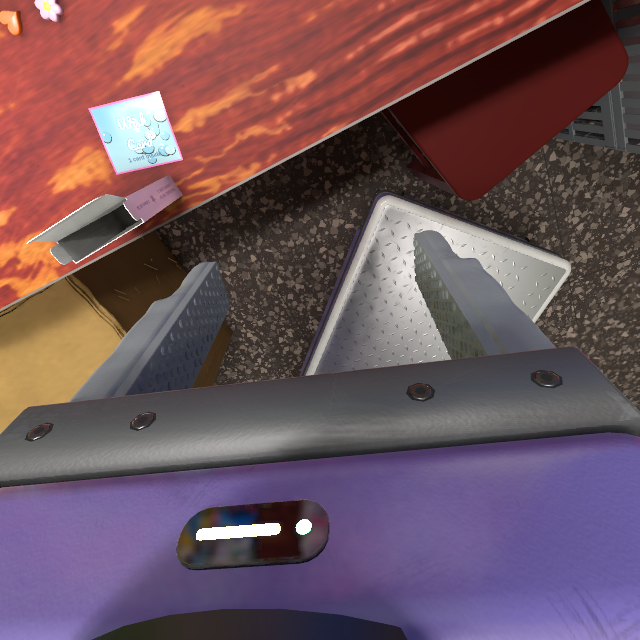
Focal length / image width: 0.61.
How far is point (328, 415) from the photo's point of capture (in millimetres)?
67

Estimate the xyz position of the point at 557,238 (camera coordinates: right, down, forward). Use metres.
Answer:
(0.672, -0.231, 1.128)

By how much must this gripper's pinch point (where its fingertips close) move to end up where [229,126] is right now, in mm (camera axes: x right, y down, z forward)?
(-73, -137, 143)

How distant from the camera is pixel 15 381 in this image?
2.996 feet

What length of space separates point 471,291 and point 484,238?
2.972ft

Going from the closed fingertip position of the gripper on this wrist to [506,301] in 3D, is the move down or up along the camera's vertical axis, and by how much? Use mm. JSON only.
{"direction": "down", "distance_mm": 17}

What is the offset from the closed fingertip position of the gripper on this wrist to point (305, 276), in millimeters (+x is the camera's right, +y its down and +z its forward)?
(-42, -108, 1009)

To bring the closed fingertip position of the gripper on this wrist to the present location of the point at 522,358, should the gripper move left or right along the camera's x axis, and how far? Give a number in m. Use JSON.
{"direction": "right", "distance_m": 0.038}

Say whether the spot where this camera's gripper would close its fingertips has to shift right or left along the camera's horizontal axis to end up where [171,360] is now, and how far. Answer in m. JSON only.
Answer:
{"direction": "left", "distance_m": 0.046}

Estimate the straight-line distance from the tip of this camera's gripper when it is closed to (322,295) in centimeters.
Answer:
104.1

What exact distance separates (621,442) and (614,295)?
4.742ft

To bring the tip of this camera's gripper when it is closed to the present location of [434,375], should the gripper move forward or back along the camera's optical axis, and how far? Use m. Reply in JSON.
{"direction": "back", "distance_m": 0.113}

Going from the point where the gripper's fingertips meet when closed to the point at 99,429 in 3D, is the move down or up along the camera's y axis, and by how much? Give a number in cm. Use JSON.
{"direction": "down", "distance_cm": 4.3}

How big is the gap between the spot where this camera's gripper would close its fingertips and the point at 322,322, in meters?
0.979

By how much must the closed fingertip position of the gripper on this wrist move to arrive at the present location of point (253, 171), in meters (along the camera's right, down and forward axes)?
(-0.056, -0.106, 0.160)

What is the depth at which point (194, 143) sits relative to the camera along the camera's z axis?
0.334 metres

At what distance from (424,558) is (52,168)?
0.418 meters

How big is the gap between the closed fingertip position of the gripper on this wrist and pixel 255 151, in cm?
20.1

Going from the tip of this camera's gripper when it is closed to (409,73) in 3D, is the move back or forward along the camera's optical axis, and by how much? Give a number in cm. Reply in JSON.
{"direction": "forward", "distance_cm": 12.4}

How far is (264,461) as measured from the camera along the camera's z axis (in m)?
0.063
